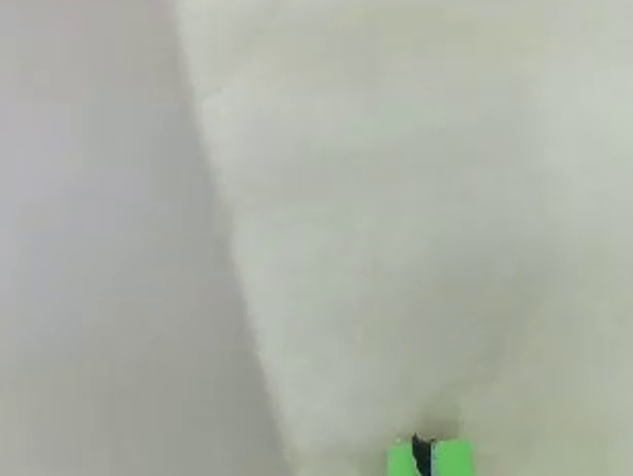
<question>Where along the depth axis is the spot at x=172, y=417, counting from the camera, in mm? A rough figure will do.</question>
<answer>Roughly 351 mm</answer>
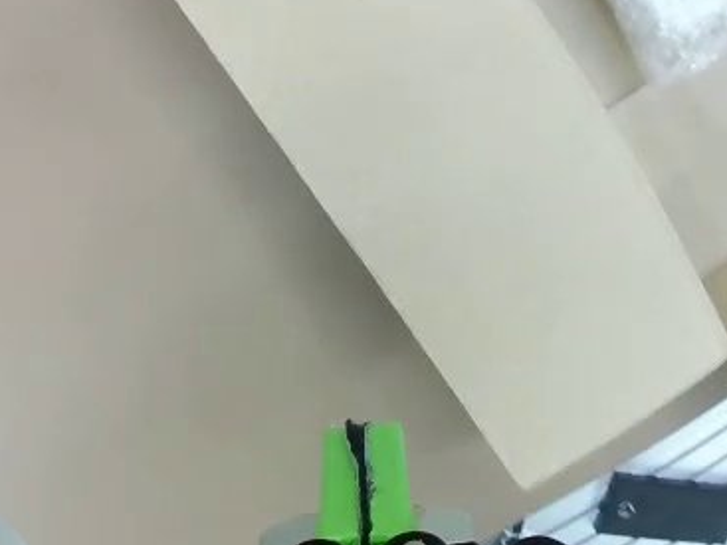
<question>Where along the depth axis is the spot at x=613, y=417, counting from the camera, in mm? A rough figure will do.</question>
<answer>Roughly 332 mm</answer>
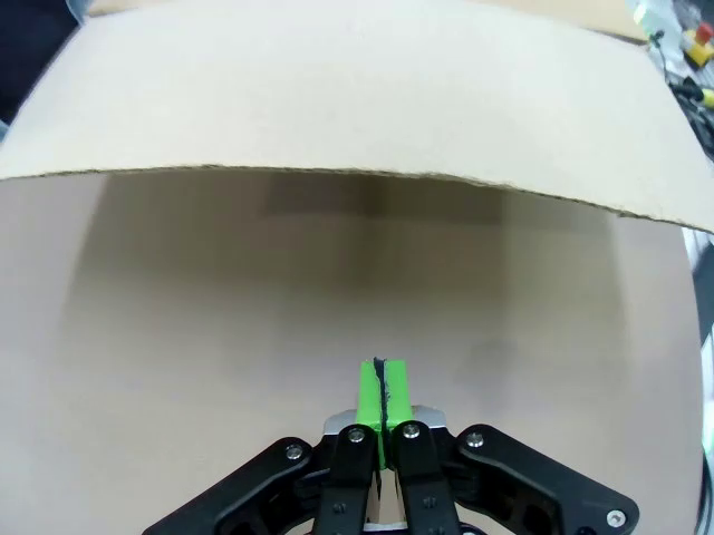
<question>Where along the depth axis is the spot at x=693, y=367, counting from the camera, in mm? A rough figure will do.</question>
<answer>Roughly 195 mm</answer>
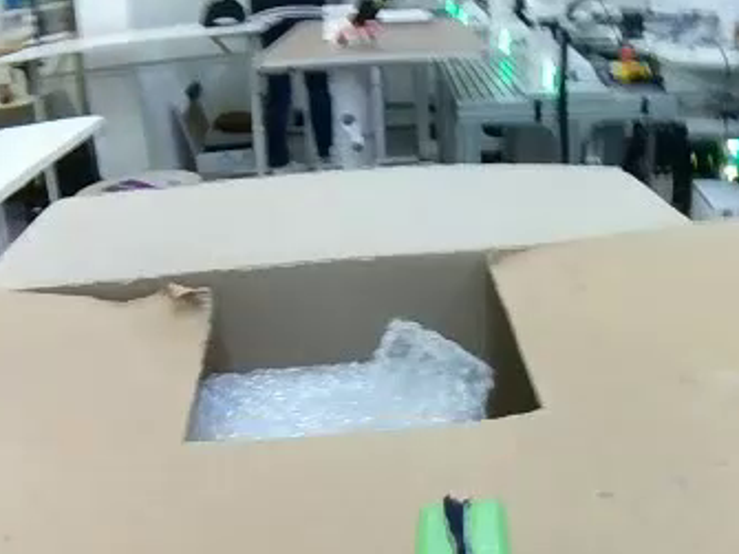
<question>Where along the depth axis is the spot at x=603, y=126, counting from the camera, in mm? A rough figure will do.</question>
<answer>Roughly 2437 mm</answer>
